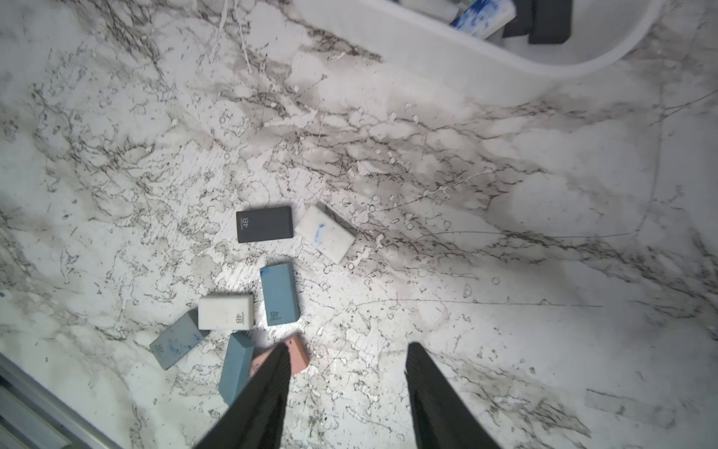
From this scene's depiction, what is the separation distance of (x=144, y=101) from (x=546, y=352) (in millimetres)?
397

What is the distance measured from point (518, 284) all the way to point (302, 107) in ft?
0.73

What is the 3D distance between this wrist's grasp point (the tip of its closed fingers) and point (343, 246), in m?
0.11

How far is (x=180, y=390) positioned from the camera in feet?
0.72

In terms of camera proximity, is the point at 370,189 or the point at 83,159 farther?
the point at 83,159

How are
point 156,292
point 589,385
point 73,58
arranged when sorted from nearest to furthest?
point 589,385, point 156,292, point 73,58

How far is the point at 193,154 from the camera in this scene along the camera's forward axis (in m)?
0.23

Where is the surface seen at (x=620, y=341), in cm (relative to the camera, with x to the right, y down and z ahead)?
(19.9, 8.5, 18.5)

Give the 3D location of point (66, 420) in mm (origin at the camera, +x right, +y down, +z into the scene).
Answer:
(-257, 172, 228)

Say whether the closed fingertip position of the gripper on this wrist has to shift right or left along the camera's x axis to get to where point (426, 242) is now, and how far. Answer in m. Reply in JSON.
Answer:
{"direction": "right", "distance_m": 0.061}

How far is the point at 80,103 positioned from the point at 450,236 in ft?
1.20

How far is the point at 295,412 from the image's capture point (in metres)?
0.21

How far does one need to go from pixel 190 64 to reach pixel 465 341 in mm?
329

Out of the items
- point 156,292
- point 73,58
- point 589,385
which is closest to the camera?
point 589,385

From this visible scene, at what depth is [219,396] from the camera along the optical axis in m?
0.21

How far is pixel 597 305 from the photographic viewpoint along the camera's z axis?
0.19 m

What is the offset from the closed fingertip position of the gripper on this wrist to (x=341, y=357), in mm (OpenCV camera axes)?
(-7, 56, 111)

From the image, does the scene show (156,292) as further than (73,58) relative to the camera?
No

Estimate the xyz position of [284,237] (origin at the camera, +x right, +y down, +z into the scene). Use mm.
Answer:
(-54, 15, 207)

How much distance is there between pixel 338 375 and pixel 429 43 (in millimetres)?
234

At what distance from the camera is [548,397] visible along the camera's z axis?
188 millimetres

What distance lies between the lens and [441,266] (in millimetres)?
201

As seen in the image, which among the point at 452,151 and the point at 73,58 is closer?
the point at 452,151

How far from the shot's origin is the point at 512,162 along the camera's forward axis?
199mm

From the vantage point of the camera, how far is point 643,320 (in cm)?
18.4

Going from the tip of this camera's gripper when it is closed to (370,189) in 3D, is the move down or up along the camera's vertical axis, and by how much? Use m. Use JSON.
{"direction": "up", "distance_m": 0.073}

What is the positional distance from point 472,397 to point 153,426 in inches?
10.60
